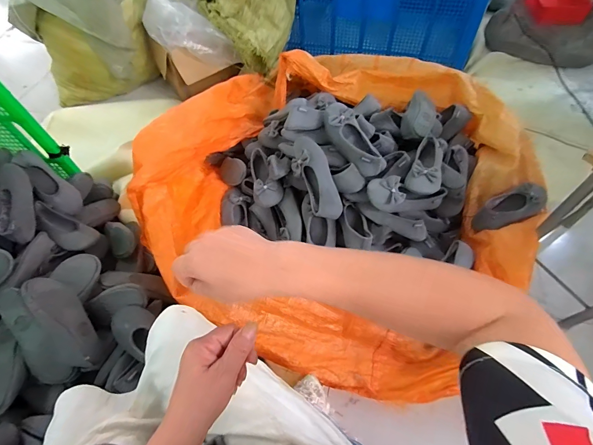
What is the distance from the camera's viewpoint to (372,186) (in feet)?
2.941

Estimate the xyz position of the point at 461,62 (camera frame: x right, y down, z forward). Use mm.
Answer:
(804, -778, 1581)

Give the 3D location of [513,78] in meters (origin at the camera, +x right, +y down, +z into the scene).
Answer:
(1.116, -0.742, 1.674)

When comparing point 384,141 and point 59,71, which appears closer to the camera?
point 384,141

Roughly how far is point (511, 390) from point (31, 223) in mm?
1153

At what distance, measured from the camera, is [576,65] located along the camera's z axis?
66.68 inches

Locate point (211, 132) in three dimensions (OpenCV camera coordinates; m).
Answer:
(-0.277, -0.295, 1.059)

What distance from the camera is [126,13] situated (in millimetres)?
1353

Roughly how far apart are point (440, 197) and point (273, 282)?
2.540 ft

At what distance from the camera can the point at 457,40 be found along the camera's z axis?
4.946ft

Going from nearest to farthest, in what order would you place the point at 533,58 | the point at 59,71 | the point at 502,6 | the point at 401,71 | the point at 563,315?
1. the point at 563,315
2. the point at 401,71
3. the point at 59,71
4. the point at 533,58
5. the point at 502,6

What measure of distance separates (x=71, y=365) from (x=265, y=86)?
1.197 meters

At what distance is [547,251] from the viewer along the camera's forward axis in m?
1.280

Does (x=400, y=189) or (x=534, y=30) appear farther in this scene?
(x=534, y=30)

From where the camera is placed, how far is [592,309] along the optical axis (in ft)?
2.763

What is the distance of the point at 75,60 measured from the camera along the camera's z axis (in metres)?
1.448

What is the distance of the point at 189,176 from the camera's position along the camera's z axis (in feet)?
3.769

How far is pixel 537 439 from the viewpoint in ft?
0.602

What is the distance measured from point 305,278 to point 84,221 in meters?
1.004

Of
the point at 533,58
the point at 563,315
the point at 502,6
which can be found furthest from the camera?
the point at 502,6

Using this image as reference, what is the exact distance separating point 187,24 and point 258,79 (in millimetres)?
335

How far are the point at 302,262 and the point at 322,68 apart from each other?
111.7 cm

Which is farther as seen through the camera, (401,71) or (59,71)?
(59,71)
